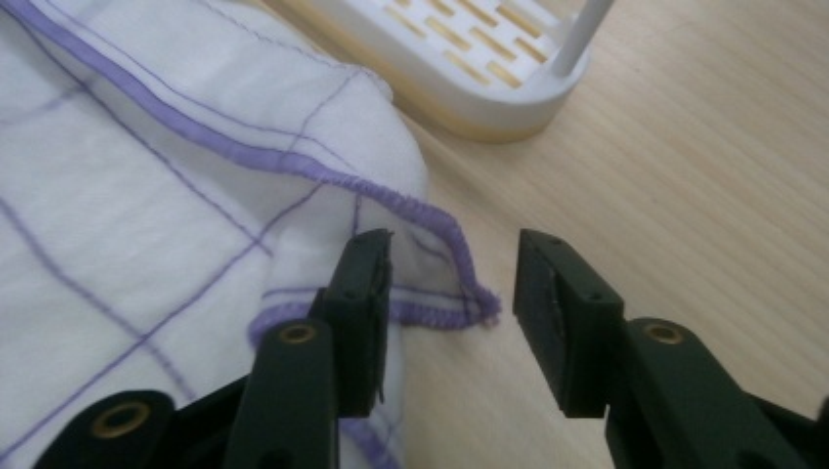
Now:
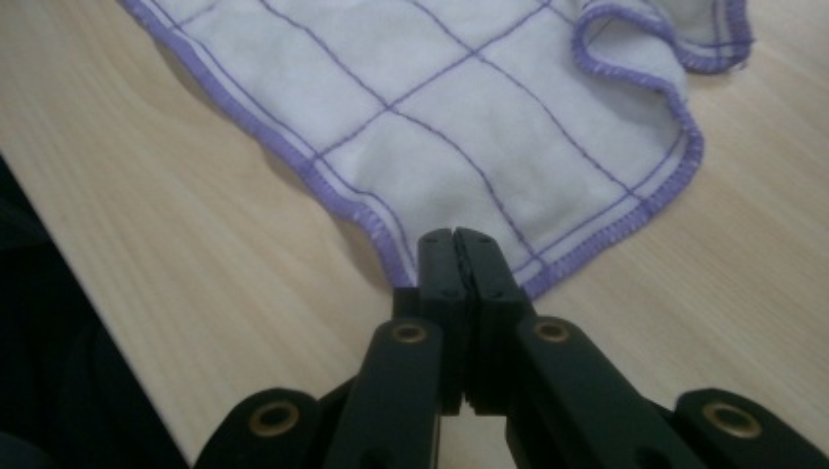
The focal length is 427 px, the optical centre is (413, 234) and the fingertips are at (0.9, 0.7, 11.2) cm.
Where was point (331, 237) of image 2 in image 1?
out of view
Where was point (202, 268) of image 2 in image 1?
out of view
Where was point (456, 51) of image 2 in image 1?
[120, 340]
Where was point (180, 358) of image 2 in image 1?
out of view
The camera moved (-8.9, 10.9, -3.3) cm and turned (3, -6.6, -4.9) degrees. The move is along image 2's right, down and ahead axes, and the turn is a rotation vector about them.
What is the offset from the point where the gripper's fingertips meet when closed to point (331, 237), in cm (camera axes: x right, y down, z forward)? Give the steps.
Match in image 1: out of view, so can't triangulate
Estimated depth ≈ 14.2 cm
Right of the camera = (x − centre x) × depth ÷ focal length = (331 − 413) × 14.2 ÷ 427 = -2.7 cm
Down from the camera = (y − centre y) × depth ÷ focal length = (237 − 234) × 14.2 ÷ 427 = 0.1 cm
From the fingertips = (right, down, depth) − fingertips = (-2.7, 0.1, 14.2) − (0.9, 0.7, 11.2) = (-3.6, -0.6, 3.0) cm
Between the fingers? no
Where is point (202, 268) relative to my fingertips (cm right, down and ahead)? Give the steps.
Match in image 1: out of view, so can't triangulate
Estimated depth ≈ 13.7 cm
Right of the camera = (x − centre x) × depth ÷ focal length = (202 − 413) × 13.7 ÷ 427 = -6.8 cm
Down from the camera = (y − centre y) × depth ÷ focal length = (268 − 234) × 13.7 ÷ 427 = 1.1 cm
From the fingertips = (right, down, depth) − fingertips = (-6.8, 1.1, 13.7) − (0.9, 0.7, 11.2) = (-7.7, 0.4, 2.5) cm
Between the fingers? no
